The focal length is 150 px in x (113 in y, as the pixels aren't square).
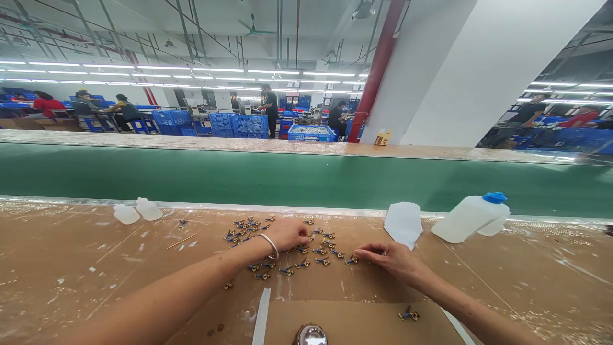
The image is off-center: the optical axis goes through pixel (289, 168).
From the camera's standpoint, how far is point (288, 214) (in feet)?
1.448

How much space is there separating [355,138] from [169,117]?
178.27 inches

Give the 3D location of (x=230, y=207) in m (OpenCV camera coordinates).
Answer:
(-0.183, 0.159, 0.463)

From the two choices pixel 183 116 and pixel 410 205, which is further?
pixel 183 116

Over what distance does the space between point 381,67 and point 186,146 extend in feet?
7.100

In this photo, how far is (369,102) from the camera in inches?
72.28

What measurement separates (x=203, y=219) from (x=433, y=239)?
60.8cm

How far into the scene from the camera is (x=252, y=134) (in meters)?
3.358

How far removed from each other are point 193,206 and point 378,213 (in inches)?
22.78

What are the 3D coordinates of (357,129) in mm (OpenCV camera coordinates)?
(932, -716, 2079)

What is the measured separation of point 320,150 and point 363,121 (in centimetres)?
133.7

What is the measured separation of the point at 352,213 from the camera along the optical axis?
0.455 m

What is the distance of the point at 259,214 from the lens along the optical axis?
43.3cm

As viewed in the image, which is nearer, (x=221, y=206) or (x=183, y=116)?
(x=221, y=206)

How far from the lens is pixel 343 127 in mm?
4138

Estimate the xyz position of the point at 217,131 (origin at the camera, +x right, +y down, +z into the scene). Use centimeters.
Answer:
(-185.4, -126.4, 385.1)

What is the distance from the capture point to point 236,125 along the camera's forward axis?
126.33 inches

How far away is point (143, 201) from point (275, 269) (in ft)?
1.276

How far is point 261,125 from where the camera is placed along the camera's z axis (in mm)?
3213

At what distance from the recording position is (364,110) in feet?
6.182
